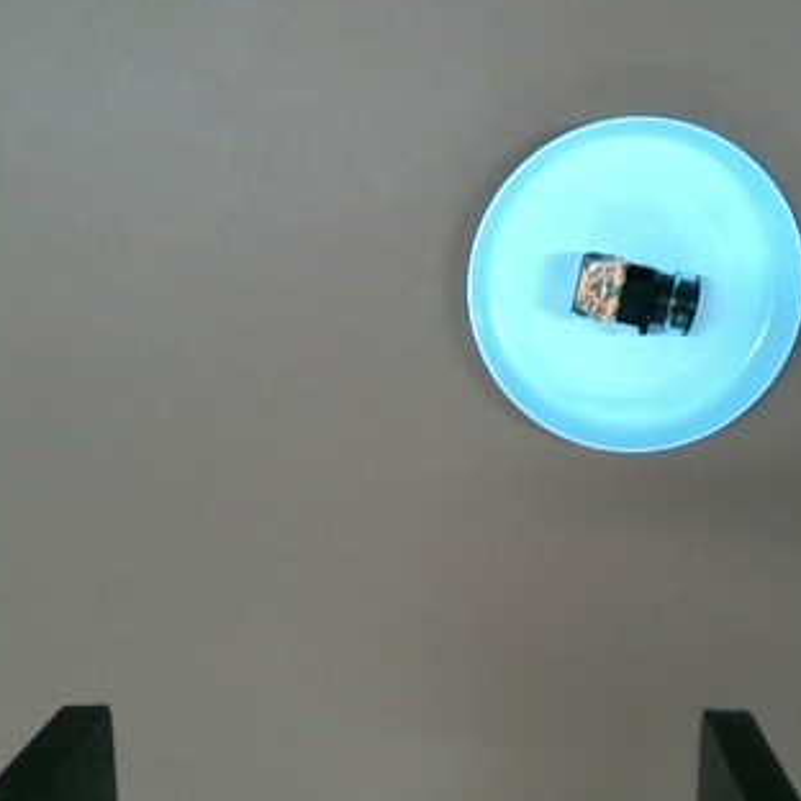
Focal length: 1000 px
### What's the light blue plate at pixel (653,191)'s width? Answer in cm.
Maybe 18.6 cm.

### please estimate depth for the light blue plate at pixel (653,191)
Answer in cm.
About 55.2 cm from the camera.

